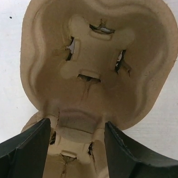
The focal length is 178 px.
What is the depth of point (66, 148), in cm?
22.0
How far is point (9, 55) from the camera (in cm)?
20.2
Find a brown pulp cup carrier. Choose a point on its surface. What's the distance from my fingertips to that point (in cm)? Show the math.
Where the fingertips would meet: at (76, 124), depth ≈ 14.9 cm
Brown pulp cup carrier: at (97, 61), depth ≈ 16.4 cm
Ahead = object depth - fingertip depth = 16.4 - 14.9 = 1.5 cm
Right of the fingertips ≈ 1.9 cm
Down from the fingertips ≈ -5.6 cm
Distance = √(ahead² + right² + down²) = √(1.5² + 1.9² + (-5.6)²) = 6.1 cm
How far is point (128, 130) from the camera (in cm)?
22.5
